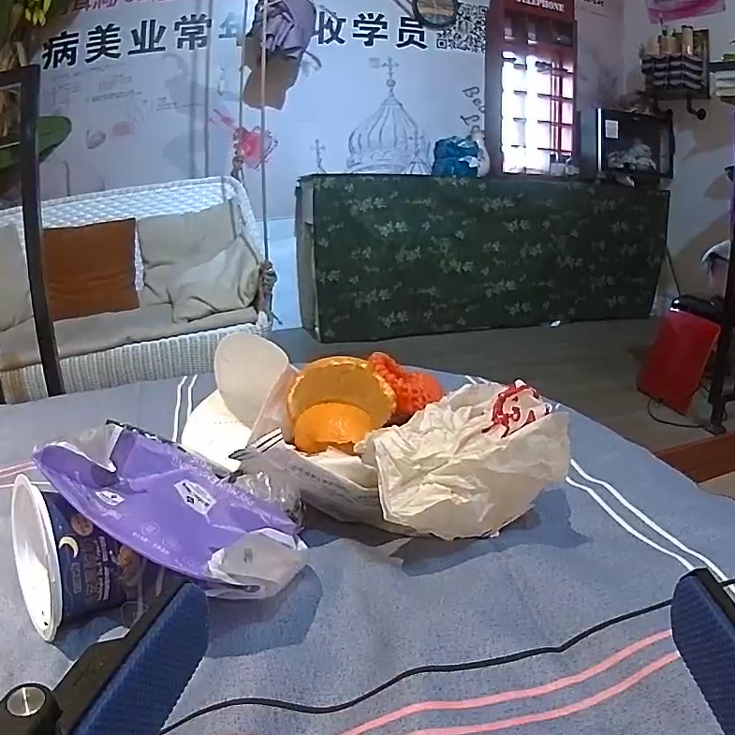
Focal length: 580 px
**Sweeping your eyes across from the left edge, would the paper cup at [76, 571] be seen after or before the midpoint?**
before

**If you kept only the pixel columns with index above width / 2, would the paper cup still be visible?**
no

